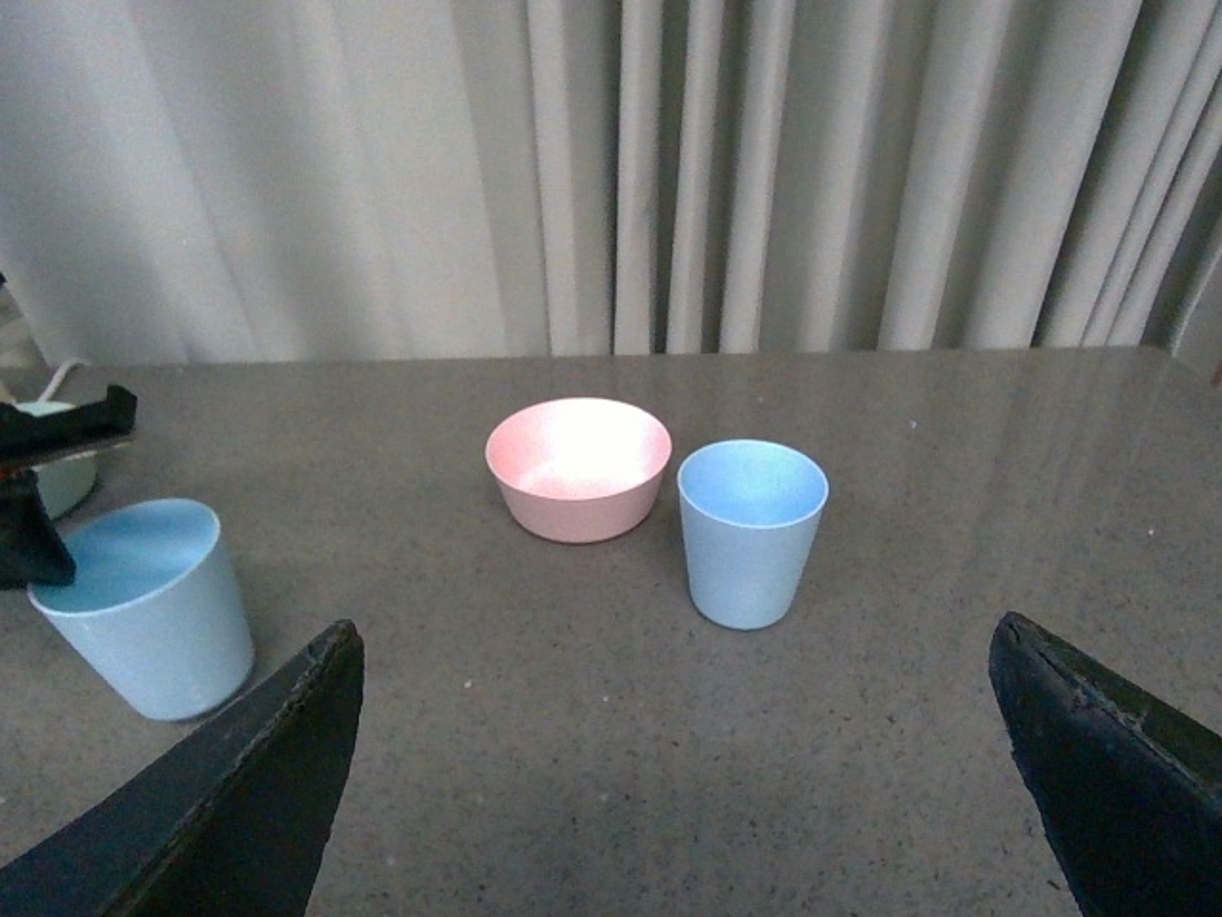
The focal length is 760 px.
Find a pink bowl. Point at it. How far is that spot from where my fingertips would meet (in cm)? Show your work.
Where the fingertips would meet: at (671, 638), depth ≈ 10.0 cm
Pink bowl: at (579, 463), depth ≈ 55.3 cm
Forward = object depth − fingertip depth = 55.3 − 10.0 = 45.3 cm
Right of the fingertips ≈ -3.1 cm
Down from the fingertips ≈ -2.6 cm
Total distance = √(forward² + right² + down²) = √(45.3² + (-3.1)² + (-2.6)²) = 45.5 cm
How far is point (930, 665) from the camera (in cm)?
40.0
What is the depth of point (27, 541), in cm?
31.9
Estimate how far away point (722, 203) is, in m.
0.66
